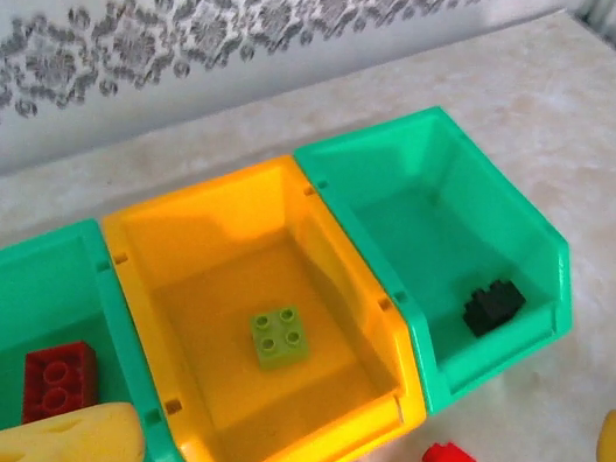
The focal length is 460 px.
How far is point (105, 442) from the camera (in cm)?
8.2
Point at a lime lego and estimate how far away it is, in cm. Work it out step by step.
Pixel: (280, 336)
Opposite edges: (271, 312), (286, 362)
Apparent size = √((286 − 271)² + (362 − 312)²) = 52 px
Real size ≈ 3.3 cm
Distance = focal length × real size / apparent size = 460 × 3.3 / 52 = 29.2 cm
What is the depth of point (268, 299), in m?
0.32
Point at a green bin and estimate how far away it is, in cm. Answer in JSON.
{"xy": [513, 243], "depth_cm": 31.4}
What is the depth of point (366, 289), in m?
0.25
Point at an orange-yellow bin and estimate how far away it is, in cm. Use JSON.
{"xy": [327, 442], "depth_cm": 24.0}
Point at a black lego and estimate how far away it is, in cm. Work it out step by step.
Pixel: (492, 307)
Opposite edges: (465, 323), (517, 289)
Apparent size = √((517 − 465)² + (323 − 289)²) = 62 px
Real size ≈ 4.3 cm
Distance = focal length × real size / apparent size = 460 × 4.3 / 62 = 31.9 cm
